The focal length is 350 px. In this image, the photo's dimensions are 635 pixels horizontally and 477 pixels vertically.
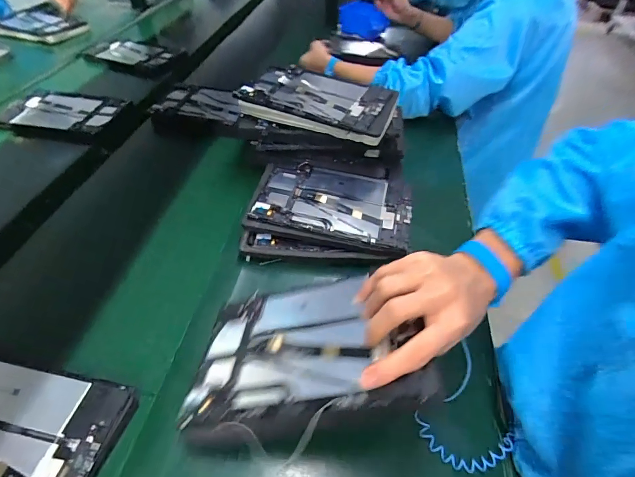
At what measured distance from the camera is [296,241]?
530 mm

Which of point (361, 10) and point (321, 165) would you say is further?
point (361, 10)

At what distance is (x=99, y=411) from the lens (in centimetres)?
36.6

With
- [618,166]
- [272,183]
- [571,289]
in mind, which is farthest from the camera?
[272,183]

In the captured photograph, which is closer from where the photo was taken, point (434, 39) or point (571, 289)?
point (571, 289)

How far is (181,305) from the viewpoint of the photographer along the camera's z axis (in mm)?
480

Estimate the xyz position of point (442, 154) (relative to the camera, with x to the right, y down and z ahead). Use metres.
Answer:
(0.328, -0.218, 0.922)

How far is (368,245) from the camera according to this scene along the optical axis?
0.511 meters

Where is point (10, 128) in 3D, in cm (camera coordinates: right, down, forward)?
(-63.2, -22.6, 72.7)

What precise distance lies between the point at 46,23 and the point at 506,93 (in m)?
1.286

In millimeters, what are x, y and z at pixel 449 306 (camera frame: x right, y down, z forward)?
(109, 56, 292)

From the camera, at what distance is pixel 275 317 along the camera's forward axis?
1.301ft

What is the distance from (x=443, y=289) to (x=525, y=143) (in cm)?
80.6

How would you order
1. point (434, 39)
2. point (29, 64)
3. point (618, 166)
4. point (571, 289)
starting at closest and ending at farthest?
point (571, 289) → point (618, 166) → point (29, 64) → point (434, 39)

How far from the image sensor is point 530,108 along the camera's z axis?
2.728 feet

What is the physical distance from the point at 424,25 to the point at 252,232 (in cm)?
94.3

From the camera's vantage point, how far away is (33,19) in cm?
105.6

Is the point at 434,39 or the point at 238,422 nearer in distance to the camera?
the point at 238,422

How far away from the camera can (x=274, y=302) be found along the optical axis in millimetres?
416

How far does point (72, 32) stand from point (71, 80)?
0.248 m

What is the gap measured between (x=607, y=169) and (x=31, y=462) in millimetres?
628

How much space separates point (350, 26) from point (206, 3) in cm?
114.4

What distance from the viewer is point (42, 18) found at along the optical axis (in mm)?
1066
